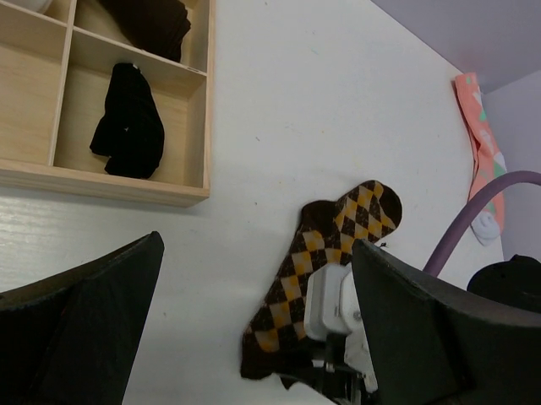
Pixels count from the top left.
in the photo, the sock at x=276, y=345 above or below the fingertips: Below
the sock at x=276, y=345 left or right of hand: Right
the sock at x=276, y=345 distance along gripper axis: 0.018 m
